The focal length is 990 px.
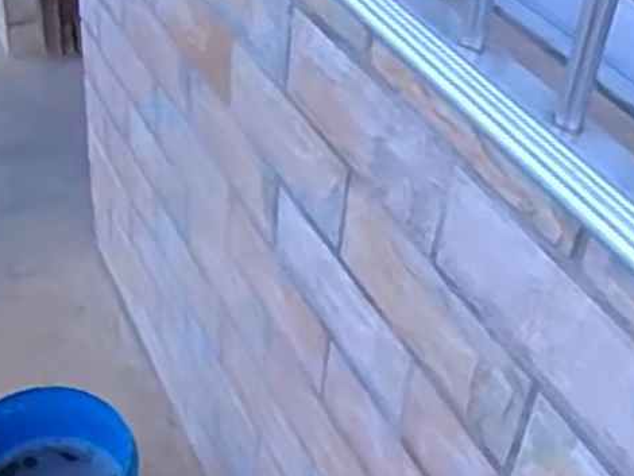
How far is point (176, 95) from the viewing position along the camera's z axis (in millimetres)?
1325

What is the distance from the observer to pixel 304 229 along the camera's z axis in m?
1.034

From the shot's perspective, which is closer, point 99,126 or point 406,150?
point 406,150

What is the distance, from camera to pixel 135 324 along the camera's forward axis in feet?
5.992

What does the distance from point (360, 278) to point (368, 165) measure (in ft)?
0.391

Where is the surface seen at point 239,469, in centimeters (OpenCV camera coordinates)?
(-11.2, 33.2, 142.6)

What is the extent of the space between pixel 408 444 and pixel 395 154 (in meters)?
0.282

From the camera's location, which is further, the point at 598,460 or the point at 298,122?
the point at 298,122

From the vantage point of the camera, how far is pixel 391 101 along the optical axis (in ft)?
2.661

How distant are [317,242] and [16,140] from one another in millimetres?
1313

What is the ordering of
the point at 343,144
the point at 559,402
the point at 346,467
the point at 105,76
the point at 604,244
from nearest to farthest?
the point at 604,244 → the point at 559,402 → the point at 343,144 → the point at 346,467 → the point at 105,76

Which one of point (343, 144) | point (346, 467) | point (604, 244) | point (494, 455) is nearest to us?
point (604, 244)

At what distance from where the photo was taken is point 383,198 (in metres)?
0.861

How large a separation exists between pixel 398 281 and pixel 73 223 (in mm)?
1201

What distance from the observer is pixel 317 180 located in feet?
3.224

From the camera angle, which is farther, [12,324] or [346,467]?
[12,324]

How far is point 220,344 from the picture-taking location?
138.7 centimetres

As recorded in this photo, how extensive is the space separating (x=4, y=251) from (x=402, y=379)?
1.219 m

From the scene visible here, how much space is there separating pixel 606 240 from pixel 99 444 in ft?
3.234

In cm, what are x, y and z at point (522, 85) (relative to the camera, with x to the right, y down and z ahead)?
(14.0, -10.4, 68.2)

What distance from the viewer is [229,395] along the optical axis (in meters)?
1.371

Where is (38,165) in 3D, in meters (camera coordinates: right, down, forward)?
(-0.593, -0.155, 2.068)

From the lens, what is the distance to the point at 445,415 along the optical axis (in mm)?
855
